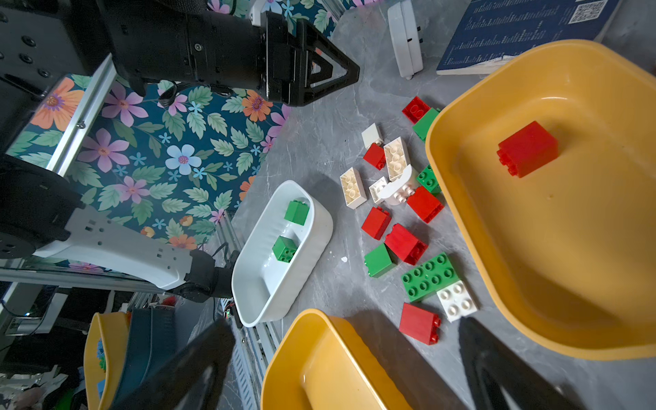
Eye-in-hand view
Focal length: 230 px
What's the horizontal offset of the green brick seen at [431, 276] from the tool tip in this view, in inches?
4.3 in to the right

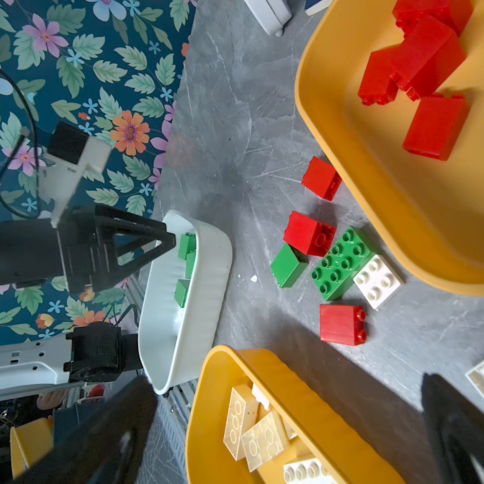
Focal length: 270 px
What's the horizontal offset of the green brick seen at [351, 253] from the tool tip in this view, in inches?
2.5 in to the right

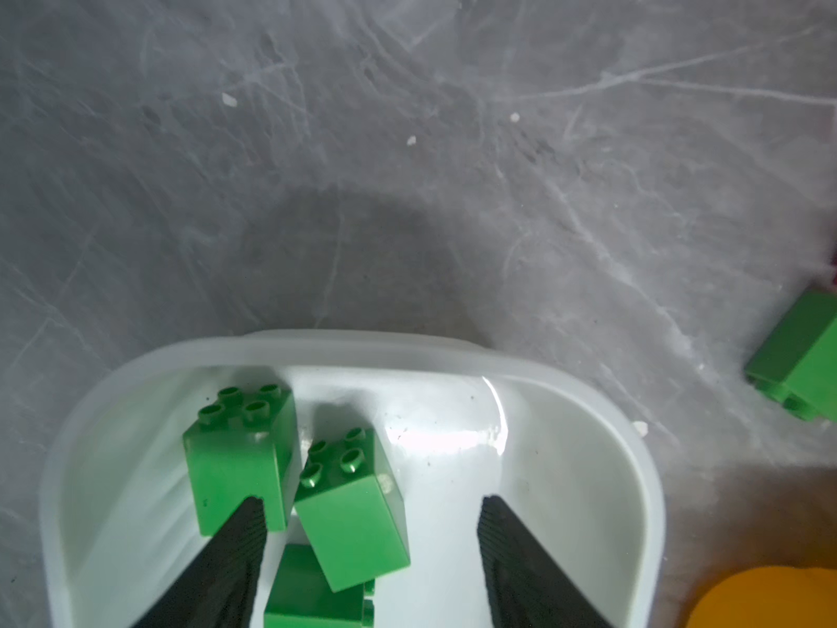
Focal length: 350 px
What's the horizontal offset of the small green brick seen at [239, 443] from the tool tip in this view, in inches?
1.8 in to the left

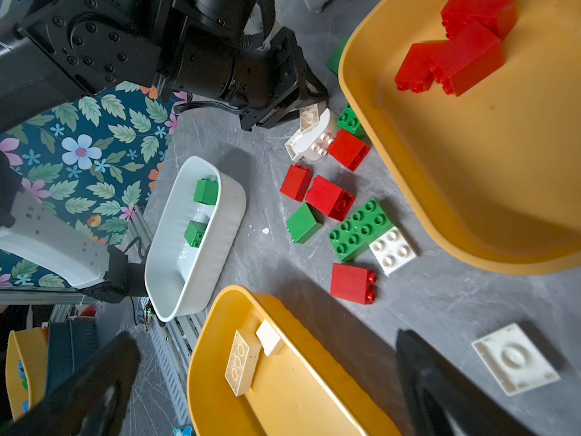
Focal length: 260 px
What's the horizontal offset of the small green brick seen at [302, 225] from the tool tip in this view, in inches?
2.1 in to the right

